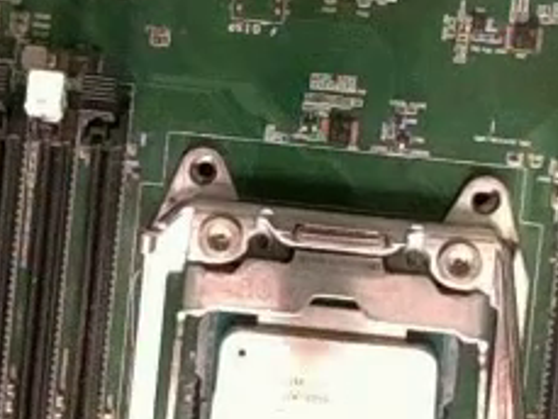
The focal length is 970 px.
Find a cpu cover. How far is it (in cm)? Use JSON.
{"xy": [327, 269], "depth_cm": 18.5}
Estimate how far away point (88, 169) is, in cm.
19.0
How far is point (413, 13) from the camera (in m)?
0.191
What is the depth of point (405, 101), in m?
0.191
